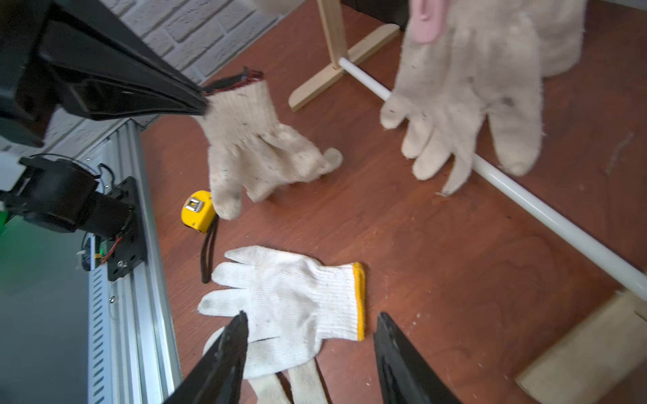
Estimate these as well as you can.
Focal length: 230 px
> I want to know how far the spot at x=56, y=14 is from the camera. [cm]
13.3 centimeters or so.
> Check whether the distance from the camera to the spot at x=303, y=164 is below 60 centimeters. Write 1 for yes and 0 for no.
1
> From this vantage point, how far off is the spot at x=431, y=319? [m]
The spot at x=431, y=319 sits about 0.216 meters away.
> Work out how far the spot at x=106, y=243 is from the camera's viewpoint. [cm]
About 39.8 centimeters.
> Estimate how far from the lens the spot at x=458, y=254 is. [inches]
9.0 inches or so.
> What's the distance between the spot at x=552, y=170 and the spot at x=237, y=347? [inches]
Approximately 12.6 inches.
